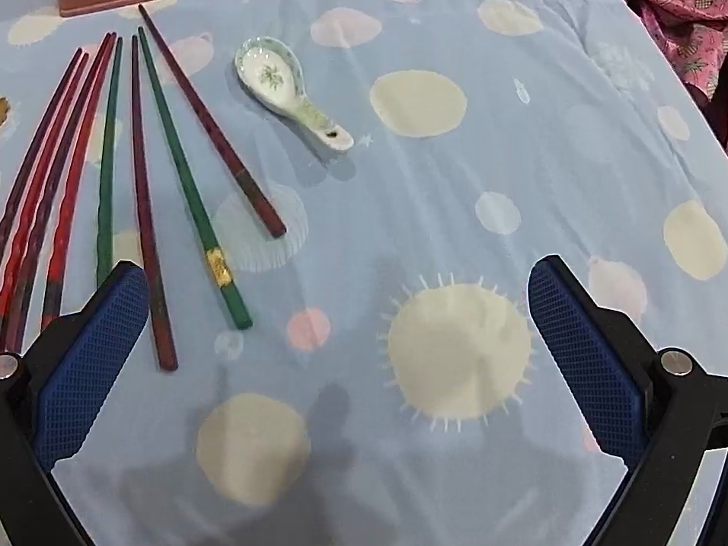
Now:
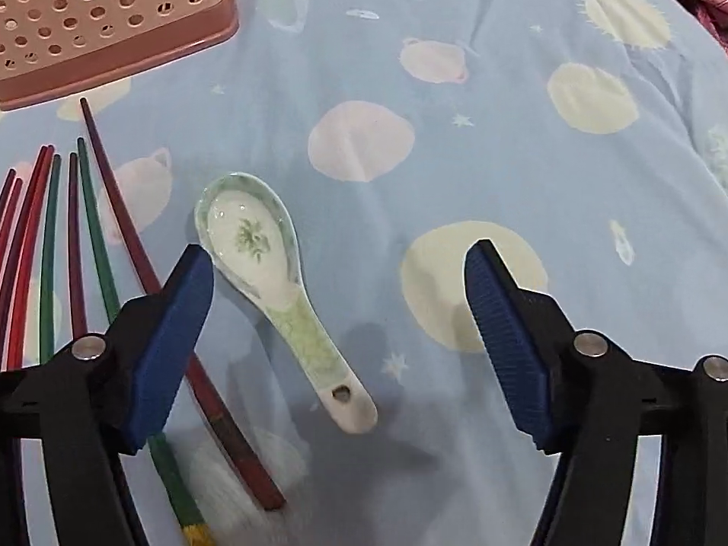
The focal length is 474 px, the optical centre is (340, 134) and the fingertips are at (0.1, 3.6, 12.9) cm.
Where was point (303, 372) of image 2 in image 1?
[304, 138]
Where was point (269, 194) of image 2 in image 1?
[285, 49]
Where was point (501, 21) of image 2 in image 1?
out of view
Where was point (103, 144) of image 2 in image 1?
[159, 30]
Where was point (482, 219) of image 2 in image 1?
[427, 70]
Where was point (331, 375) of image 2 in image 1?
[324, 128]
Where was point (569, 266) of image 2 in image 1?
[484, 100]
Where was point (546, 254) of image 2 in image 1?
[467, 90]
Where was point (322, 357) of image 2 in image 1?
[318, 122]
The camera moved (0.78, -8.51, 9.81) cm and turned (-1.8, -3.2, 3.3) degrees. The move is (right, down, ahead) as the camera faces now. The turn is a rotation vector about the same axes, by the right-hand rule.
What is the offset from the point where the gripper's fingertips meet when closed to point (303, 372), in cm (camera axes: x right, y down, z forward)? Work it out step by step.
Match in image 1: (304, 138)
Lens distortion: too large to triangulate
Depth by eye ≈ 15.3 cm
Right of the camera ≈ -1.3 cm
Down from the camera ≈ 8.5 cm
Offset = (right, down, depth) - fingertips = (-1.3, 8.5, 15.3) - (0.1, 3.6, 12.9) = (-1.4, 4.9, 2.4) cm
Is that point where the fingertips would close? no
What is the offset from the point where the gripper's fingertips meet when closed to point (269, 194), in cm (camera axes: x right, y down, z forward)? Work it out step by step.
Match in image 1: (285, 49)
Lens distortion: small
With the camera's turn undone = (285, 49) rotated by (1.8, 3.2, -3.3) degrees = (306, 37)
Parallax in y = 37 - 194 = -157 px
Pixels from centre = 37 - 134 = -97 px
Depth = (focal length * move down - pixels from centre * move ahead) / parallax = (474 * (-8.51) - (-97) * 9.81) / (-157) = (-4033.74 - (-951.57)) / (-157) = -3082.17 / (-157) = 19.6 cm
Right of the camera = (x - centre x) * depth / focal length = (269 - 340) * 19.6 / 474 = -2.9 cm
Down from the camera = (y - centre y) * depth / focal length = (194 - 134) * 19.6 / 474 = 2.5 cm
Offset = (right, down, depth) - fingertips = (-2.9, 2.5, 19.6) - (0.1, 3.6, 12.9) = (-3.0, -1.1, 6.7) cm
Is that point where the fingertips would close? no
